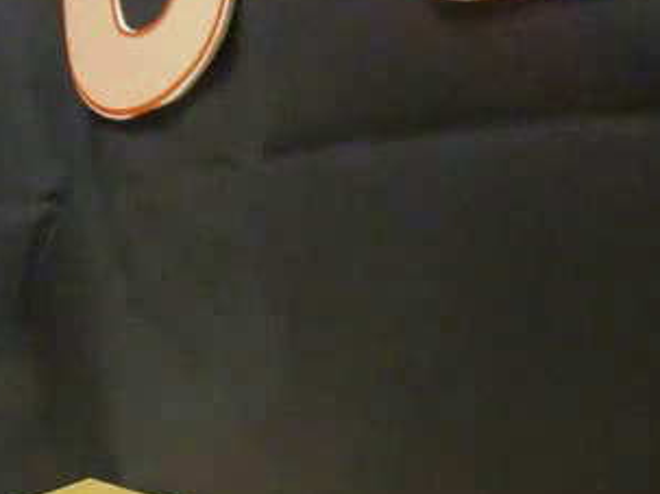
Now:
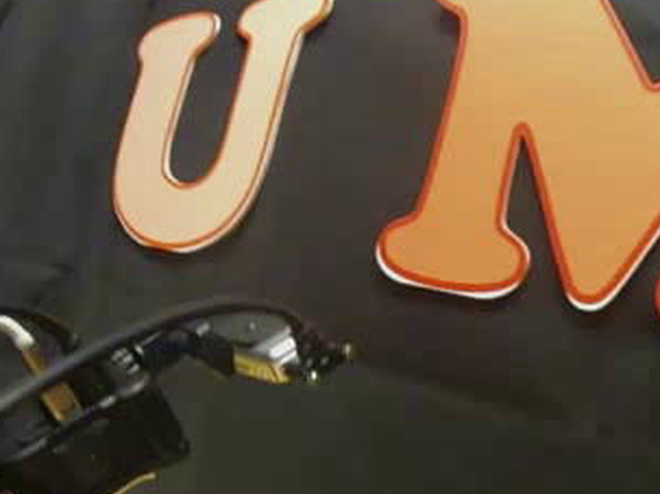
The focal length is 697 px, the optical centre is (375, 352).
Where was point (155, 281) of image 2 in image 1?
[155, 152]
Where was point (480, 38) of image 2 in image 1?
out of view
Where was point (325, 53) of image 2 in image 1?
out of view
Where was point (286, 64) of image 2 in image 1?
out of view
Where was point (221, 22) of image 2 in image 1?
out of view
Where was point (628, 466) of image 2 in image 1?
out of view
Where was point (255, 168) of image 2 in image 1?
out of view
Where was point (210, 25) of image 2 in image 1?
out of view
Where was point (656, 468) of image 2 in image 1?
out of view
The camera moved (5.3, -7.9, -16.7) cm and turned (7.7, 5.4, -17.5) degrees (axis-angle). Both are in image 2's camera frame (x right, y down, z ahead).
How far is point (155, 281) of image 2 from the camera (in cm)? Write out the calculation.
Match in image 1: (155, 152)
Lens distortion: too large to triangulate
Depth: about 66.7 cm
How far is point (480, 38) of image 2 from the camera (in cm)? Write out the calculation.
Match in image 1: out of view, so can't triangulate
Depth: about 48.1 cm
